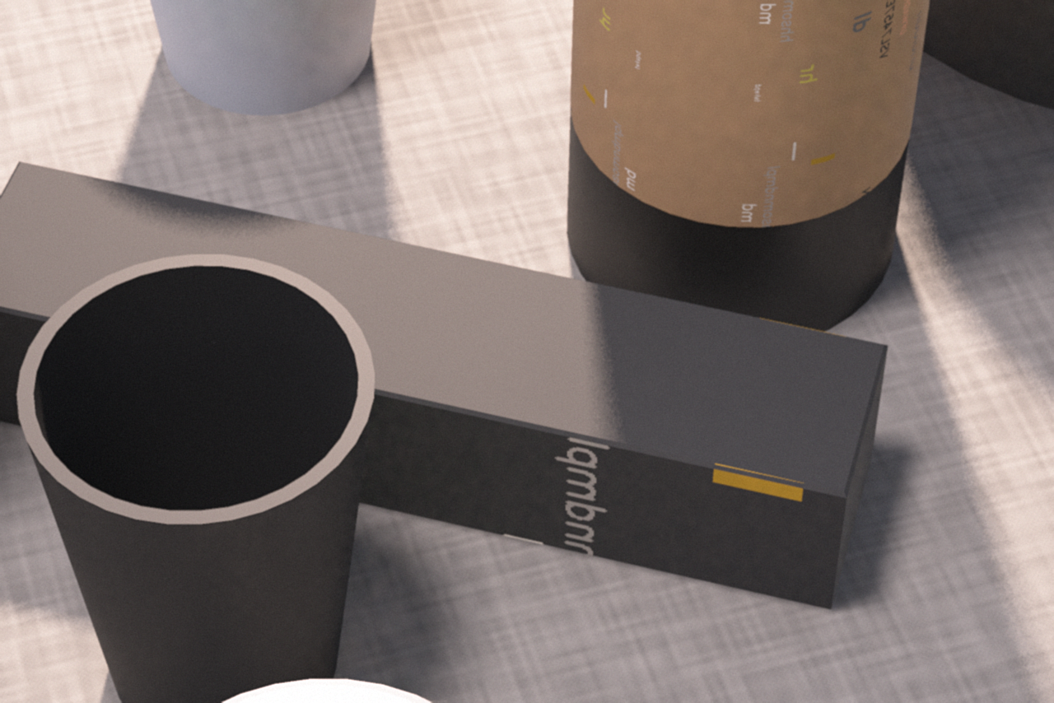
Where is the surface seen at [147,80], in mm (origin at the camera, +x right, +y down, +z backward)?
(-91, -65, -763)

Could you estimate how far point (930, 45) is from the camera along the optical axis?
0.770 meters

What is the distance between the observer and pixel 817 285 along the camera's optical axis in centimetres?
69.8

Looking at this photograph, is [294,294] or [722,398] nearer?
[294,294]

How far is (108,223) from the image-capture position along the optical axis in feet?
2.225

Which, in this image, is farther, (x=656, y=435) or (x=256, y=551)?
(x=656, y=435)

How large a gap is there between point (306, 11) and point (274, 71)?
21mm

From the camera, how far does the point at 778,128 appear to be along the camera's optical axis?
656mm

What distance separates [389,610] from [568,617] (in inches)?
1.47

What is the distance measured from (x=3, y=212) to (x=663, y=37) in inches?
5.85

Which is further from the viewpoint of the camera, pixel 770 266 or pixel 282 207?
pixel 282 207

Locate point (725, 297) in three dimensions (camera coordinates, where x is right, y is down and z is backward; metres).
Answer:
(0.044, -0.012, -0.695)

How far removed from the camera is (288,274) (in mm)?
604

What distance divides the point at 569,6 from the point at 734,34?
0.150 meters

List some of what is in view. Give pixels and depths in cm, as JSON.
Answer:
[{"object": "box", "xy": [522, 388], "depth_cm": 64.9}]

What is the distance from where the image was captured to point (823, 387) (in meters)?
0.650

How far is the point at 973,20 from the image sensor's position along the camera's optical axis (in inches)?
29.64

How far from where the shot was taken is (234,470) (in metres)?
0.641
